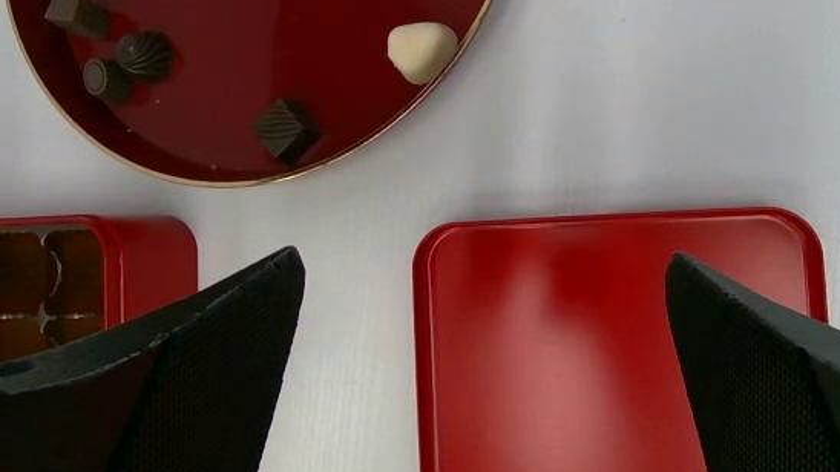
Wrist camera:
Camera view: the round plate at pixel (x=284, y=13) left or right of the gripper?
Left for the round plate at pixel (x=284, y=13).

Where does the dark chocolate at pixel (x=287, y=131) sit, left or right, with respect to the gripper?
It's left for the dark chocolate at pixel (x=287, y=131).

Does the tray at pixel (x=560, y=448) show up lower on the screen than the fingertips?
Yes.

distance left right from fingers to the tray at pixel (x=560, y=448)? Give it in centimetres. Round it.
3 cm to the right to line up with the tray at pixel (x=560, y=448).

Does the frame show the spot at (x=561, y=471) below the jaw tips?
Yes.

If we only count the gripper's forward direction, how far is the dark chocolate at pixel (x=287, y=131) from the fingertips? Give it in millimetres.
Something like 136 mm.

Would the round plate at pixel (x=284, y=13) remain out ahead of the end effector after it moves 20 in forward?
No.

